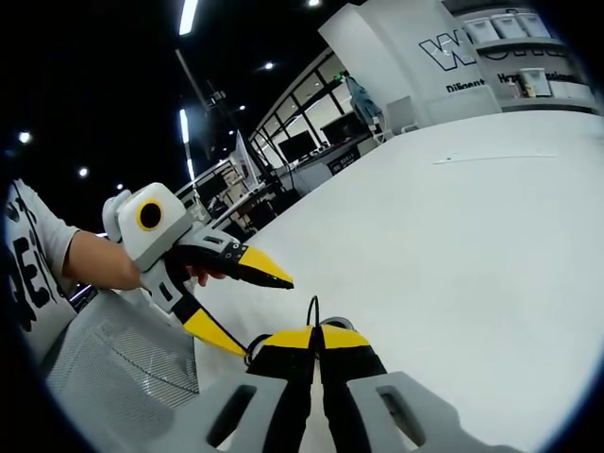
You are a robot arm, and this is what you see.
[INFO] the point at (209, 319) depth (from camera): 0.130 meters
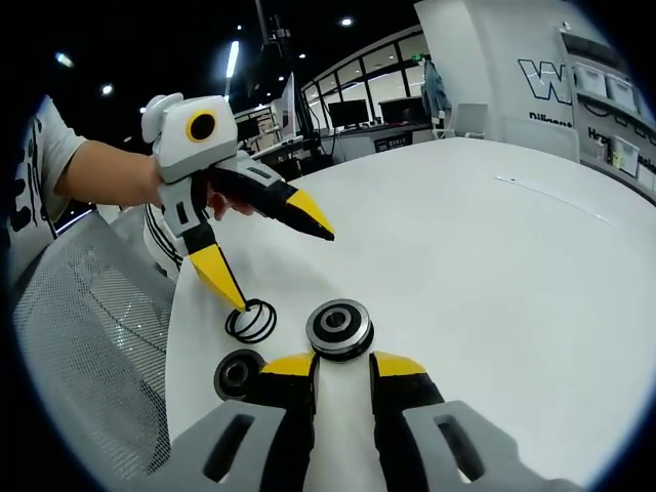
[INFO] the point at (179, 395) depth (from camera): 0.112 meters
